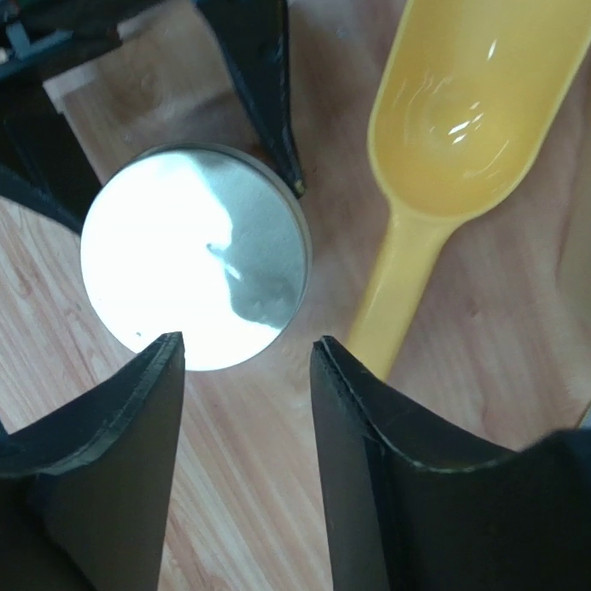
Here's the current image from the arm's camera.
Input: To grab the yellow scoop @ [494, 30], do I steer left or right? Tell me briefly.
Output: Easy: right.
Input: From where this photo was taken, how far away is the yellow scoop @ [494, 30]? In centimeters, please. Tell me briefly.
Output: Somewhere near 19.0 cm.
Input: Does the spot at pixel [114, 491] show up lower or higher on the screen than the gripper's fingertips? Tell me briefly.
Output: The spot at pixel [114, 491] is lower in the picture.
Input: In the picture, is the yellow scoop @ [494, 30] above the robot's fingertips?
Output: Yes.
